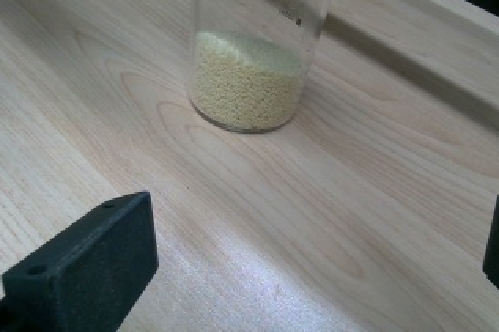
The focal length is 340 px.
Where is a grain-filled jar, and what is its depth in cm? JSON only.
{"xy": [255, 25], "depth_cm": 13.2}
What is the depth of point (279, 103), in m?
0.16
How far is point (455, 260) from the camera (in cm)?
14.7
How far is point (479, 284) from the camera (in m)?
0.14
